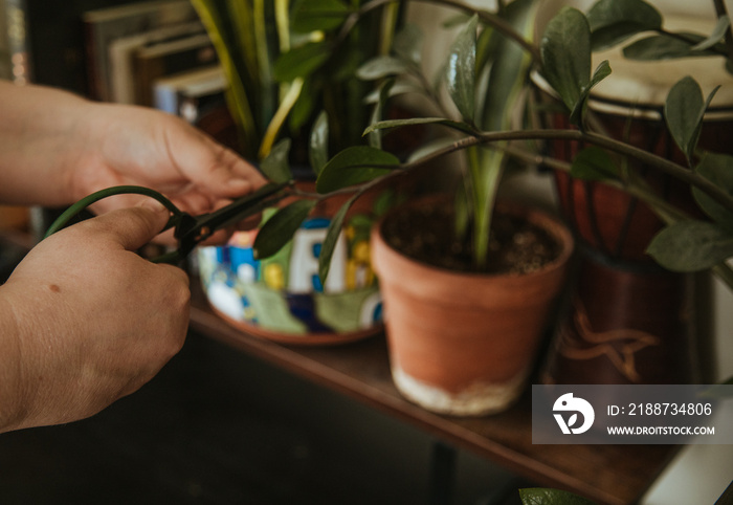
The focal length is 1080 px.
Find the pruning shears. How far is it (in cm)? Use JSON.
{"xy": [184, 220], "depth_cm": 62.8}
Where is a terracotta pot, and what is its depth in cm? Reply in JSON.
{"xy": [465, 325], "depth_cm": 83.8}
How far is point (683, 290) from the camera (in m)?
0.85
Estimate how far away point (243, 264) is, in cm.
92.7
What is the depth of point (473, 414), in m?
0.90
